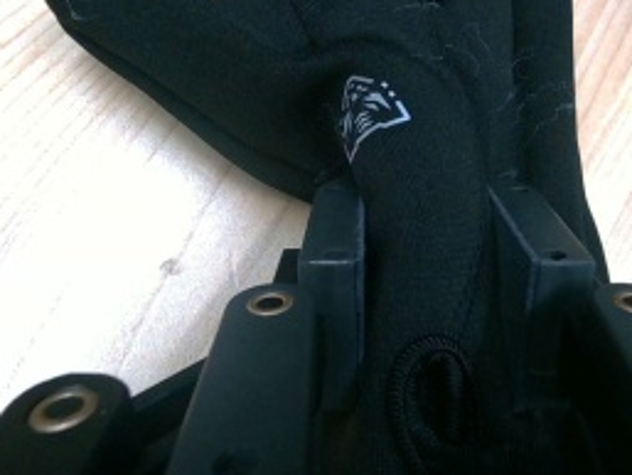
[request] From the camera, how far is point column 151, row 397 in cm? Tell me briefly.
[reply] 7.2 centimetres, roughly.
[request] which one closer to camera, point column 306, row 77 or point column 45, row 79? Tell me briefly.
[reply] Point column 306, row 77 is closer.
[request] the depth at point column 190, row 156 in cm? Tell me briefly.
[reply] About 12.1 centimetres from the camera.
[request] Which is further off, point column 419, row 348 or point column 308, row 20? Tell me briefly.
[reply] It would be point column 308, row 20.
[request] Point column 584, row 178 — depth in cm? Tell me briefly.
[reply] 12.3 centimetres, roughly.
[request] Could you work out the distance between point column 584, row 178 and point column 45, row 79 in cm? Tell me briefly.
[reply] Around 12.7 centimetres, point to point.
